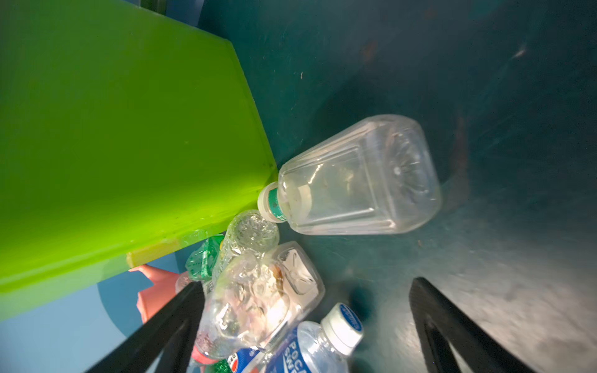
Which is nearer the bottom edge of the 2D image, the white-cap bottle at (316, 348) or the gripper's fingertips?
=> The white-cap bottle at (316, 348) is closer to the bottom edge than the gripper's fingertips.
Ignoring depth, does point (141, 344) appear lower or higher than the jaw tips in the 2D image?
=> Point (141, 344) is lower in the 2D image.
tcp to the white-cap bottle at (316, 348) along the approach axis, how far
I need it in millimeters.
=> 31 mm more.
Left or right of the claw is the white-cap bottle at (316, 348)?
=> Right for the white-cap bottle at (316, 348).
